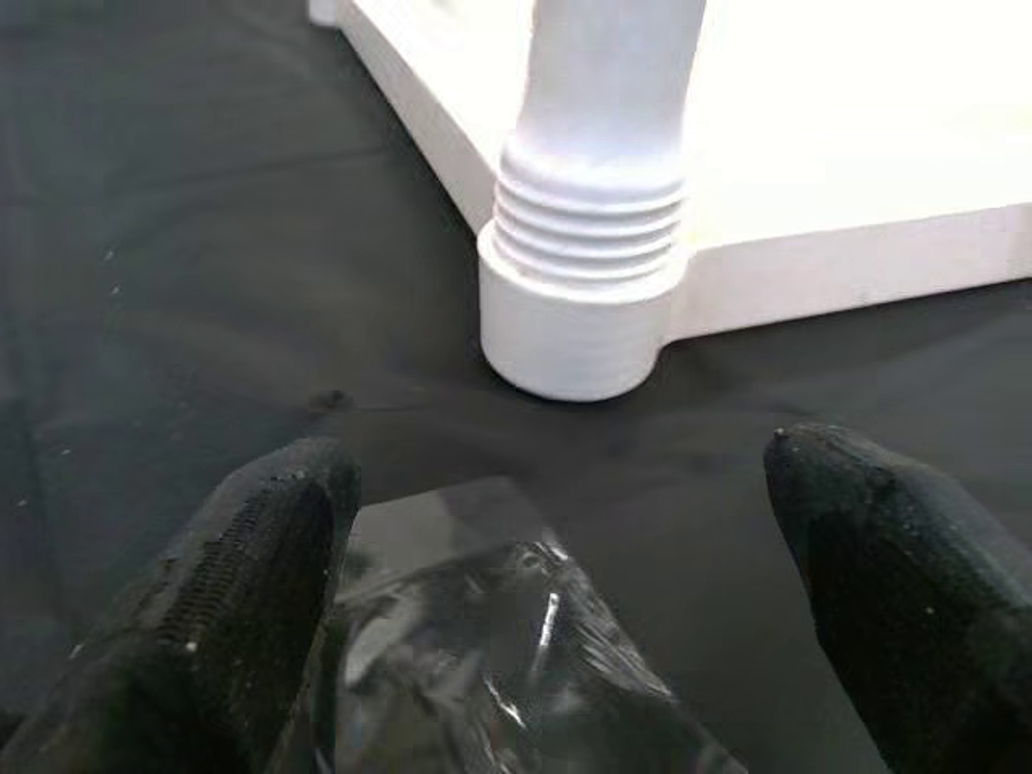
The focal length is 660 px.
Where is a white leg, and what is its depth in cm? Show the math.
Pixel: (582, 266)
Opposite edges: (497, 190), (680, 203)
Size in the image = sqrt((680 - 497)**2 + (203 - 190)**2) = 183 px
True size ~ 4.4 cm
Depth = focal length * true size / size in the image = 660 * 4.4 / 183 = 15.9 cm
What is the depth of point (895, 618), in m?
0.068
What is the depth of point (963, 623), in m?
0.061
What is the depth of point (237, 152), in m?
0.293
